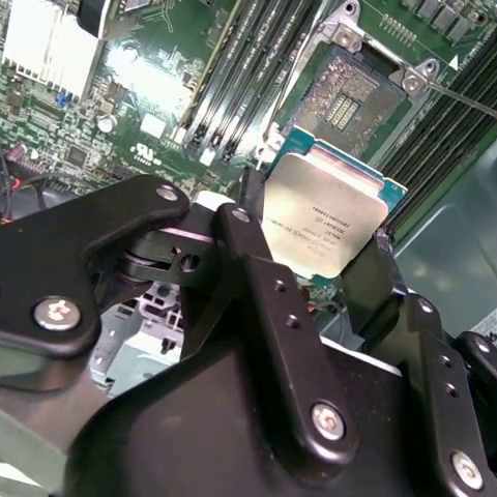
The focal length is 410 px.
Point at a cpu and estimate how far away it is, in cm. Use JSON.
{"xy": [332, 207], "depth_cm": 14.3}
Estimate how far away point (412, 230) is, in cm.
28.8
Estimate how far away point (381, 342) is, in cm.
11.8
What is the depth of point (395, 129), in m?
0.249
